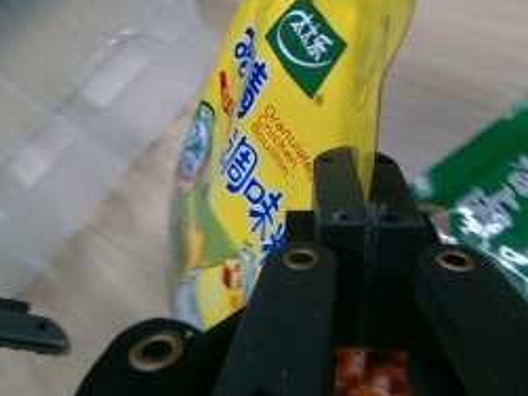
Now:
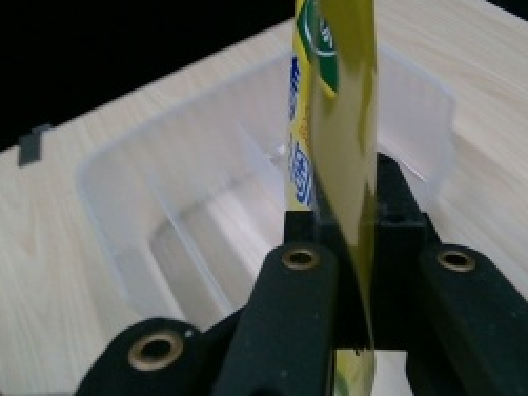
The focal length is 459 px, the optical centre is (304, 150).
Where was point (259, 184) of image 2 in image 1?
[57, 125]
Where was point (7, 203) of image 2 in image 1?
out of view
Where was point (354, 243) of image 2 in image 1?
moved
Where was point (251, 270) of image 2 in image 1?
[53, 205]
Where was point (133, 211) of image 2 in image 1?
out of view
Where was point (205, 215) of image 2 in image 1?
[7, 176]
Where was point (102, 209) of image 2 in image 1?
out of view
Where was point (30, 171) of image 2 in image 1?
out of view
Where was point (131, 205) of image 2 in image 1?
out of view
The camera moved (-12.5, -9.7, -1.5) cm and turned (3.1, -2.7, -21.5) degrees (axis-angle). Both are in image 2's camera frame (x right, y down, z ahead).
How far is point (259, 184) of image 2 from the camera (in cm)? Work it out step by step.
Same point in image 1: (57, 125)
Lens distortion: small
With the camera's turn undone = (57, 125) rotated by (-3.1, 2.7, 21.5) degrees = (106, 67)
Parallax in x = 106 - 259 = -153 px
Pixels from centre = 106 - 304 = -198 px
Depth = (focal length × move right - pixels from centre × move ahead) / parallax = (459 × (-12.5) - (-198) × (-1.5)) / (-153) = (-5737.5 - 297) / (-153) = -6034.5 / (-153) = 39.4 cm
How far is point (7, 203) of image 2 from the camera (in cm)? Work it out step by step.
Same point in image 1: out of view, so can't triangulate
Depth by eye ≈ 41.4 cm
